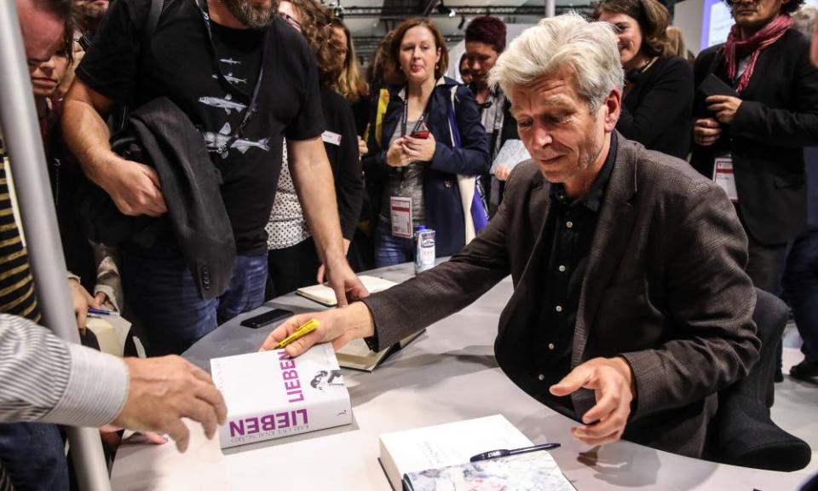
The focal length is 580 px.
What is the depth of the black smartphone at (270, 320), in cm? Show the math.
Edges: (243, 326), (289, 310)
Physical size across the line of sight ~ 13.9 cm
Size in the image = sqrt((289 - 243)**2 + (326 - 310)**2) = 49 px
Distance = focal length * physical size / size in the image = 580 * 13.9 / 49 = 164.5 cm
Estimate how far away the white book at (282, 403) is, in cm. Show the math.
Edges: (218, 428), (351, 406)
Physical size across the line of sight ~ 25.1 cm
Size in the image = sqrt((351 - 218)**2 + (428 - 406)**2) = 135 px
Distance = focal length * physical size / size in the image = 580 * 25.1 / 135 = 107.8 cm
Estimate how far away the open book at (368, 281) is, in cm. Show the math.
Edges: (307, 298), (392, 281)
Physical size across the line of sight ~ 28.8 cm
Size in the image = sqrt((392 - 307)**2 + (298 - 281)**2) = 87 px
Distance = focal length * physical size / size in the image = 580 * 28.8 / 87 = 192.0 cm
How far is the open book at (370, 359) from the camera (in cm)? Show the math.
Edges: (336, 352), (415, 339)
Physical size across the line of sight ~ 19.4 cm
Size in the image = sqrt((415 - 336)**2 + (352 - 339)**2) = 80 px
Distance = focal length * physical size / size in the image = 580 * 19.4 / 80 = 140.7 cm
